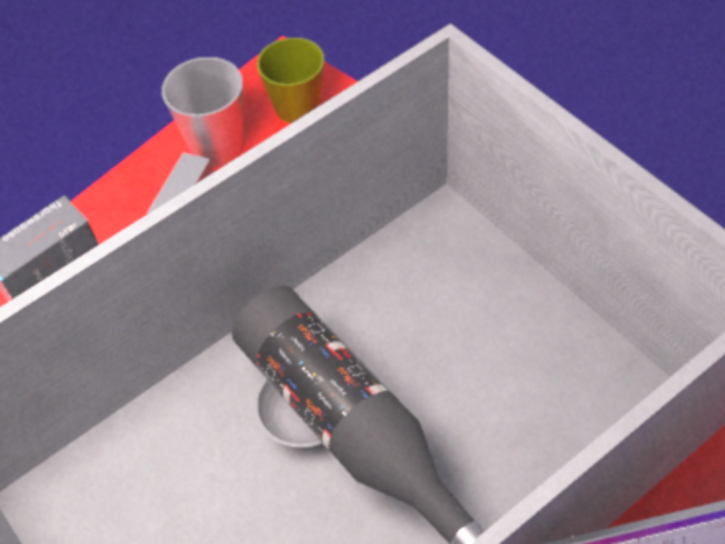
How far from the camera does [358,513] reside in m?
0.931

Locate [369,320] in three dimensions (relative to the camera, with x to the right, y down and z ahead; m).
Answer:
(0.007, 0.050, 1.048)

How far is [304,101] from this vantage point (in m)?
1.176

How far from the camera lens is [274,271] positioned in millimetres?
1029

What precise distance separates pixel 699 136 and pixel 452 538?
5.353ft

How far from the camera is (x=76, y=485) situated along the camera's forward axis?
0.962 metres

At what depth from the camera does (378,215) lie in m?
1.091

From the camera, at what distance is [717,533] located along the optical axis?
2.370 ft

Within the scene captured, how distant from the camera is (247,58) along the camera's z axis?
2.458 metres

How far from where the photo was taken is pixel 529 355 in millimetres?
1015

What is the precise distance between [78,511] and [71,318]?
20.1 cm

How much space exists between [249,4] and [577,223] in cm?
178.5

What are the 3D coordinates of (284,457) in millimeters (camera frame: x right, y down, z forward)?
(-75, 176, 967)

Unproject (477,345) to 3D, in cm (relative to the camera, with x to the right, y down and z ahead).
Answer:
(11.4, 7.3, 102.4)

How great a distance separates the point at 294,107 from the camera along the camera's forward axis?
1.183 meters
